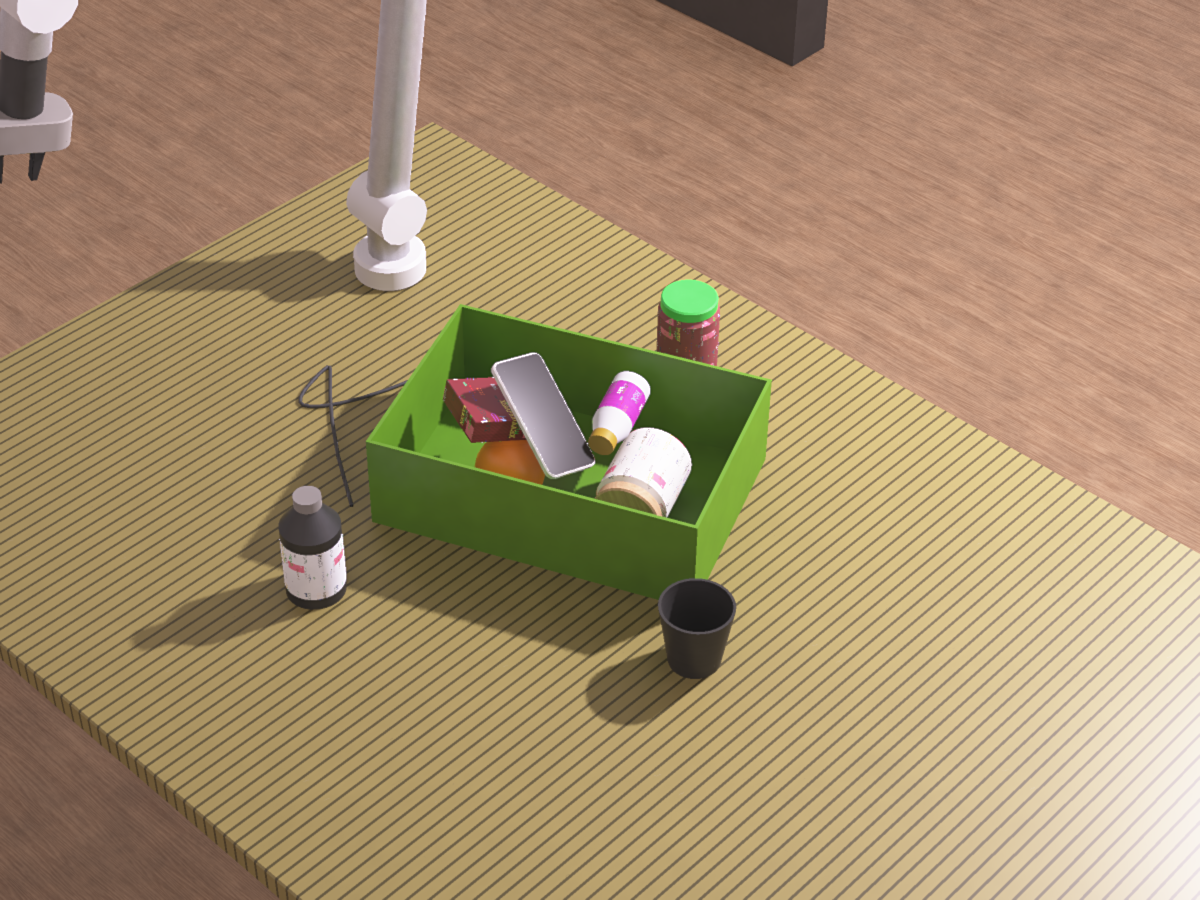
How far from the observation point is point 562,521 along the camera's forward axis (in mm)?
2423

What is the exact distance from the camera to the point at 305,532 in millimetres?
2366

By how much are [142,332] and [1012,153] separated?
7.817 feet

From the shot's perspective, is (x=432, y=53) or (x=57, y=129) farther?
(x=432, y=53)

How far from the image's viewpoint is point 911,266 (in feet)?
14.288

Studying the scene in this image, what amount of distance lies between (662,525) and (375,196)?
0.659 meters

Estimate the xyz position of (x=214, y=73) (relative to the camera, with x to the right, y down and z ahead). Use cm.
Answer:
(-82.5, -80.6, 484.3)

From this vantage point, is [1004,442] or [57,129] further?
[1004,442]

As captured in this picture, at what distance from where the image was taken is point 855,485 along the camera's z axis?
2587mm

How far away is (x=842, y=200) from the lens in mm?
4516

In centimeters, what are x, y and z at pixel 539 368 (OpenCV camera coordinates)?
(-6.8, -9.1, 253.6)

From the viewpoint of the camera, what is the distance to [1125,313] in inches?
167.40

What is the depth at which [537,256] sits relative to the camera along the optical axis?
290.7cm

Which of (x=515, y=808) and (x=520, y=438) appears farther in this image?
(x=520, y=438)

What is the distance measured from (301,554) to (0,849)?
116.2cm

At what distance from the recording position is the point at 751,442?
2.517 meters

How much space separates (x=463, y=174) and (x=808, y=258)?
57.15 inches
